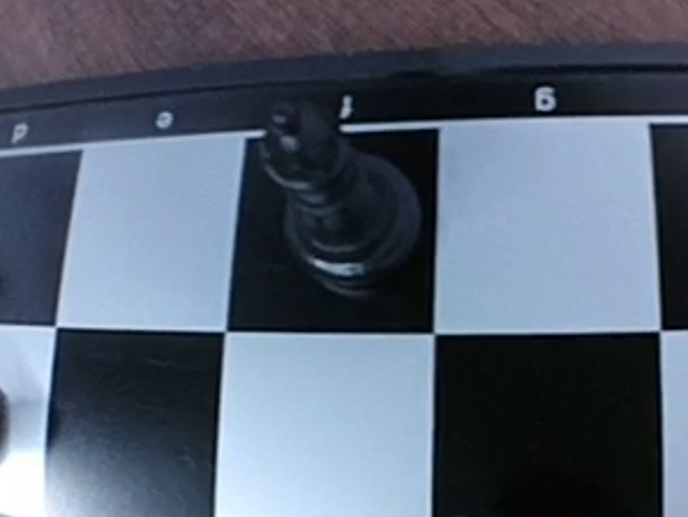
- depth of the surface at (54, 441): 12.0cm.
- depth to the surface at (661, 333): 10.1cm.
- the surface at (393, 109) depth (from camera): 12.0cm.
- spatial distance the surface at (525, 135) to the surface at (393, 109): 2.1cm.
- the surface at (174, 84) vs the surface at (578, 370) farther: The surface at (174, 84).
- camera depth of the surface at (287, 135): 8.5cm.
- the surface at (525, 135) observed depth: 11.4cm.
